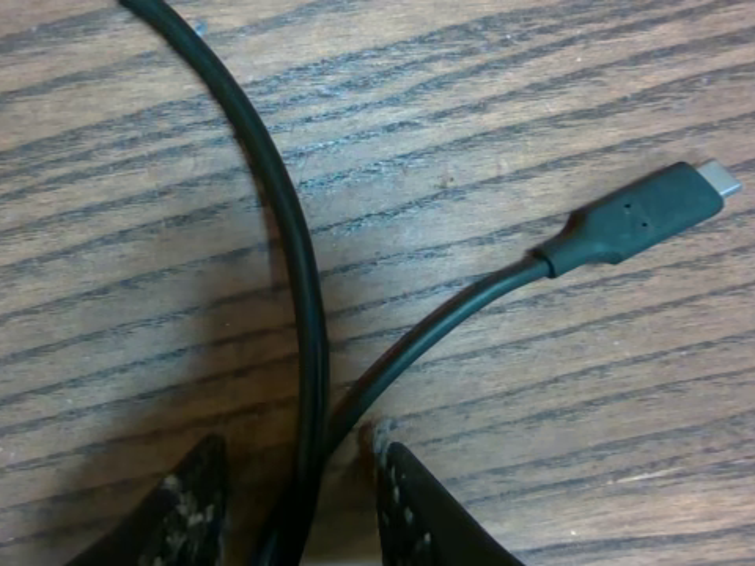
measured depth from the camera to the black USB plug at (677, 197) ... 10.0 cm
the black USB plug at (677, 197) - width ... 1.2 cm
